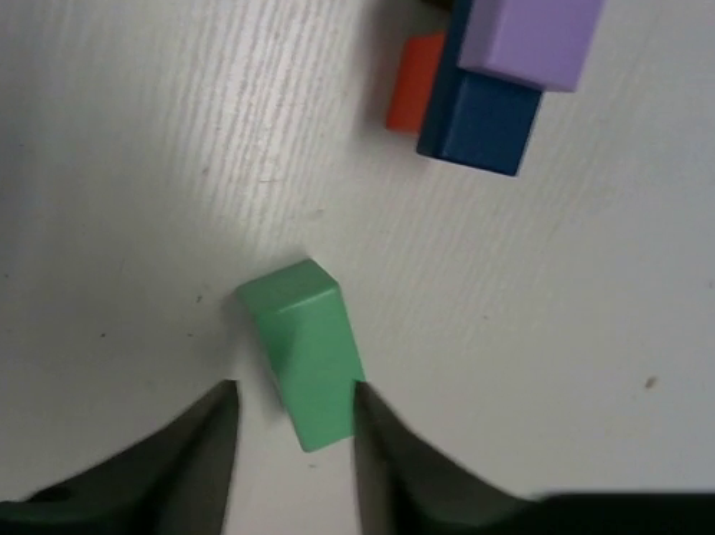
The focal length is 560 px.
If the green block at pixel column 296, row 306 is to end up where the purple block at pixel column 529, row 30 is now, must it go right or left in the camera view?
Right
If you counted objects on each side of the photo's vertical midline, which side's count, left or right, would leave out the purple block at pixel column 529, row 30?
Left
